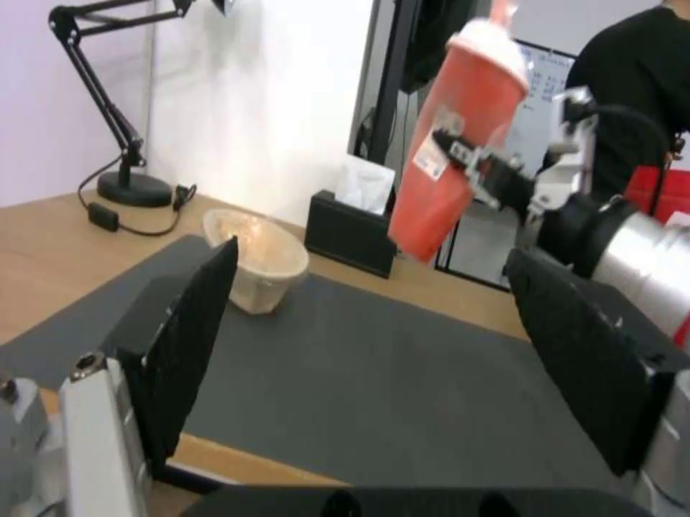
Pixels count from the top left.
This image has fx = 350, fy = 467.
**What's the distance to the spot at pixel (297, 477) from the camera position?**
Estimated at 29.6 centimetres.

**How far does the camera sit from the mat at (374, 380)?**
It's roughly 43.0 centimetres from the lens.

**Which object lies further away from the lens, the spot at pixel (242, 64) or the spot at pixel (612, 414)?**
I'd go with the spot at pixel (242, 64).

